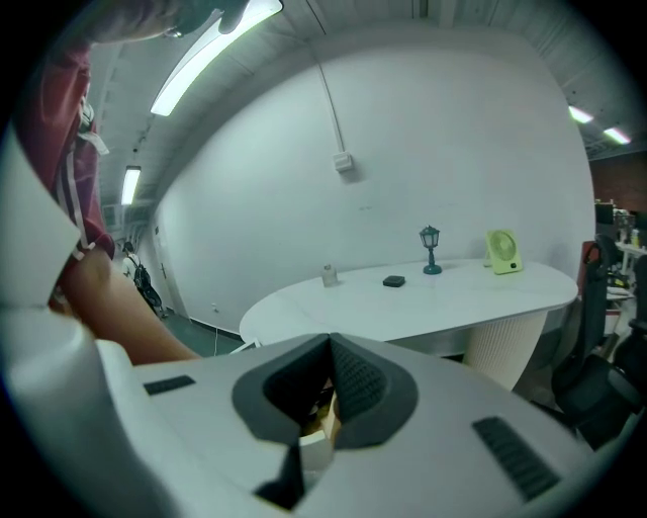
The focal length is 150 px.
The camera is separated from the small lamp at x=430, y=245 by 0.552 m.
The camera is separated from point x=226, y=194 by 1.126 m.
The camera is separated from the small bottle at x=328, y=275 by 0.669 m.
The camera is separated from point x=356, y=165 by 0.753 m.
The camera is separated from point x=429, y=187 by 0.656 m.
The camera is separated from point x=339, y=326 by 0.377 m.
